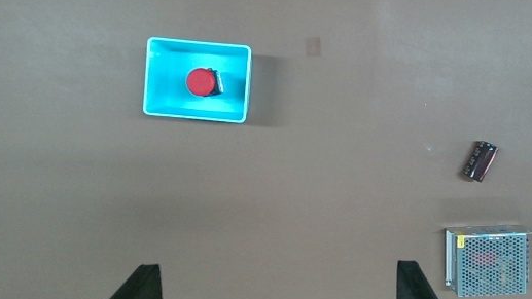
| the red button at (202, 80) lateral offset (centimeters) | 13.3 to the left |
| end effector to the red button at (202, 80) axial (centimeters) | 39.0 |
